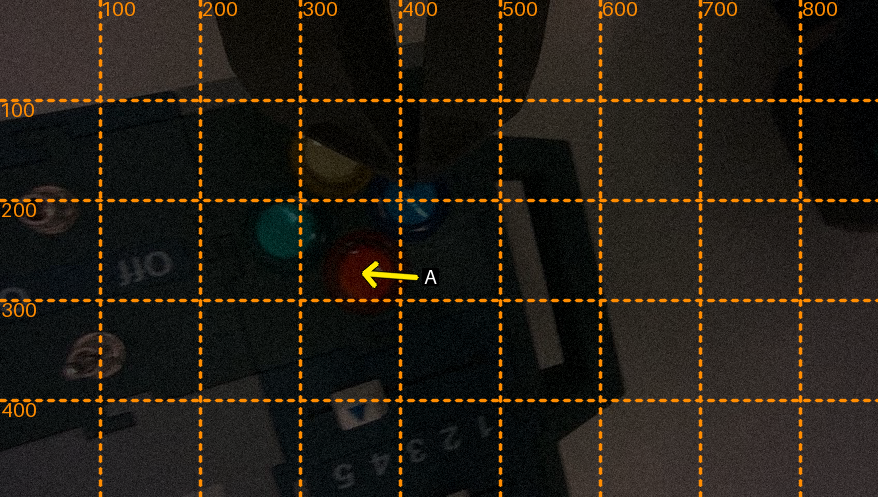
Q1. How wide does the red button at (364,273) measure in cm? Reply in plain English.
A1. Close to 3.2 centimeters.

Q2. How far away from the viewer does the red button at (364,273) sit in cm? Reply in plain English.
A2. Close to 16.2 centimeters.

